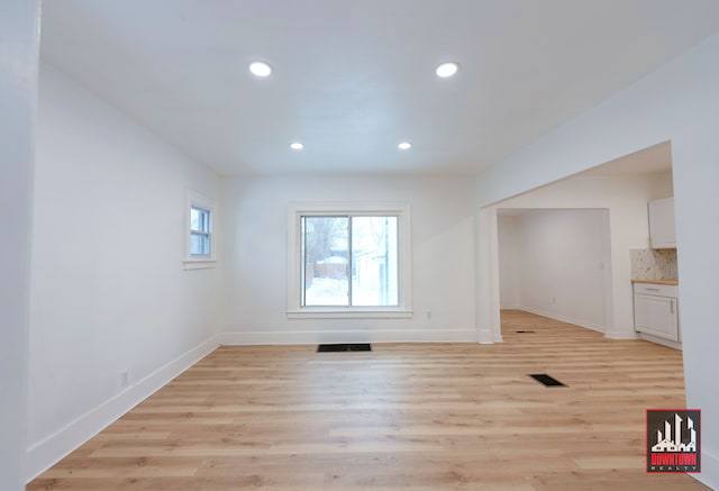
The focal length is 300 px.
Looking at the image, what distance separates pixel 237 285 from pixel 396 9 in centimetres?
399

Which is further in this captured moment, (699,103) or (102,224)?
(102,224)

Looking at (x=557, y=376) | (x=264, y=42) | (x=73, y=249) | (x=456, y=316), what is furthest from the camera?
(x=456, y=316)

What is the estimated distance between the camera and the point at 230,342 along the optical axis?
4.42m

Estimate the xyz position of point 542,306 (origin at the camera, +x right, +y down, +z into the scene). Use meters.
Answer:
(4.12, 1.37, 6.84)

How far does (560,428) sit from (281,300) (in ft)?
11.5

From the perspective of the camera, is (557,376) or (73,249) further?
(557,376)

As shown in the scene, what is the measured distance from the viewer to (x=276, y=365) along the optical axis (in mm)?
3586

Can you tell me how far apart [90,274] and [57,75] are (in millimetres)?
1328

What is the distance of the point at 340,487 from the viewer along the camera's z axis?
67.2 inches

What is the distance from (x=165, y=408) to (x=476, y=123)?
370 cm

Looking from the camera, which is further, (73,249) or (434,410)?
(434,410)

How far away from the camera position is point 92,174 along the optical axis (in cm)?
223

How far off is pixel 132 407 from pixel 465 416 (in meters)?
2.80

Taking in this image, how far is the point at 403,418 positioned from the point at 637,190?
16.9 ft

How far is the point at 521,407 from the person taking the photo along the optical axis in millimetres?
2572

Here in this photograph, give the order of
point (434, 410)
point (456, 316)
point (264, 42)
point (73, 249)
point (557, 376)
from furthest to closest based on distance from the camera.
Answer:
point (456, 316) → point (557, 376) → point (434, 410) → point (73, 249) → point (264, 42)

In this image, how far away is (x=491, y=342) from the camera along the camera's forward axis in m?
4.45

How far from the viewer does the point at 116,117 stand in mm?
2459

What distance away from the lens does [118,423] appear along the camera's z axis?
2352 mm

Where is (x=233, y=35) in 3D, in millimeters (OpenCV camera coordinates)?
(-687, -1141, 1646)

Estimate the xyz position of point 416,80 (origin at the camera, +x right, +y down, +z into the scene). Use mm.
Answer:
(388, -1130, 2072)

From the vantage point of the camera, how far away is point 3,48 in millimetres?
507
